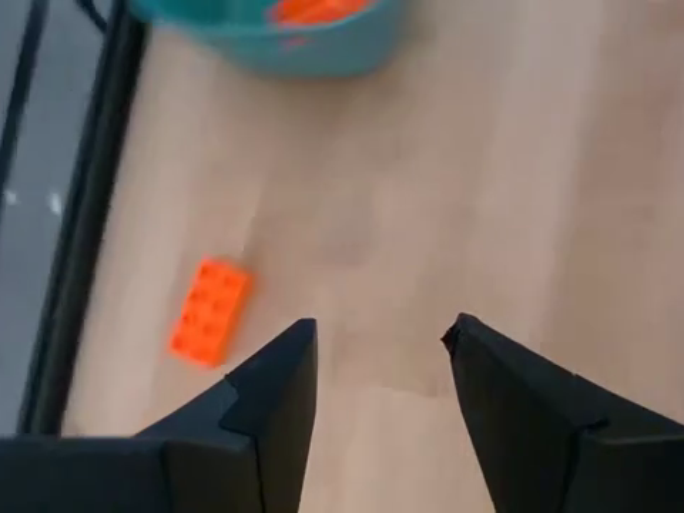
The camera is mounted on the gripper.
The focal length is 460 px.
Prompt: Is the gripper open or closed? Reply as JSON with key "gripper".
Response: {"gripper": "open"}

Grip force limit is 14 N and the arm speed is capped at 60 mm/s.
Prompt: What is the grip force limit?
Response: 14 N

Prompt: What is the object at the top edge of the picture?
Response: It is a teal container, partly cut off, with something orange inside.

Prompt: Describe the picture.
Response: Two dark gripper fingers are held over a light wooden surface with an orange studded toy brick on the left and a teal container holding something orange at the top.

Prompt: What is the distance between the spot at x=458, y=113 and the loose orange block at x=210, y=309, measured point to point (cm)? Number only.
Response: 19.0

